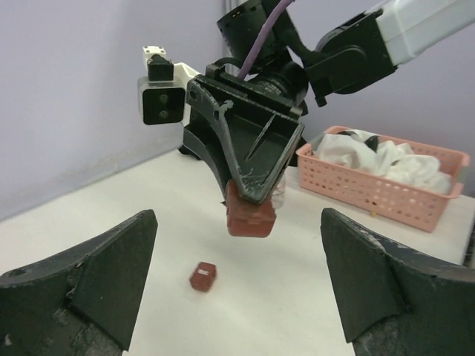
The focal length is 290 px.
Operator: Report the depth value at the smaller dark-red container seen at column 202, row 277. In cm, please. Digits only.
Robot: 40.5
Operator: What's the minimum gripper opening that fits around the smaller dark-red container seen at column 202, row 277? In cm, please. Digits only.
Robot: 3.2
